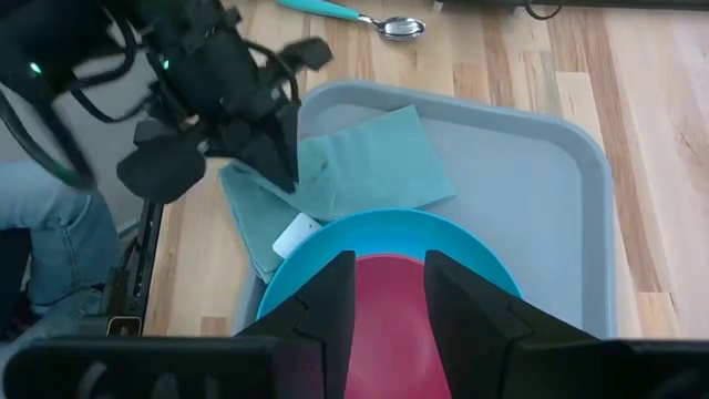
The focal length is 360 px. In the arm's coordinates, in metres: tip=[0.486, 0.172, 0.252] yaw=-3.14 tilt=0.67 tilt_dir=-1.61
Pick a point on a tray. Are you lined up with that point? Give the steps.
Tray: pixel (532, 211)
Spot straight below the gripper: (357, 301)
Gap right in the picture: about 0.190 m
Gap up in the picture: about 0.096 m
Picture right, in the arm's axes = (cos(yaw), sin(yaw)) = (cos(-3.14), sin(-3.14)) = (-1.000, -0.002)
Picture up, in the arm's axes = (-sin(yaw), cos(yaw)) = (0.002, -1.000)
Move = gap right * picture right + gap up * picture up = 0.190 * (-1.000, -0.002) + 0.096 * (0.002, -1.000) = (-0.190, -0.096) m
Goal = tip + move = (0.486, 0.172) + (-0.190, -0.096) = (0.296, 0.076) m
Distance to move = sqrt((-0.190)^2 + (-0.096)^2) = 0.213 m
Lined up (within 0.02 m)? 0.213 >= 0.02, so no
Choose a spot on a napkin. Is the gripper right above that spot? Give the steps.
Napkin: pixel (366, 164)
Spot straight below the gripper: (357, 301)
Gap right in the picture: about 0.008 m
Gap up in the picture: about 0.143 m
Picture right, in the arm's axes = (cos(yaw), sin(yaw)) = (cos(-3.14), sin(-3.14)) = (-1.000, -0.002)
Picture up, in the arm's axes = (-sin(yaw), cos(yaw)) = (0.002, -1.000)
Move = gap right * picture right + gap up * picture up = 0.008 * (-1.000, -0.002) + 0.143 * (0.002, -1.000) = (-0.008, -0.143) m
Goal = tip + move = (0.486, 0.172) + (-0.008, -0.143) = (0.478, 0.029) m
Distance to move = sqrt((-0.008)^2 + (-0.143)^2) = 0.143 m
Lined up (within 0.02 m)? 0.143 >= 0.02, so no
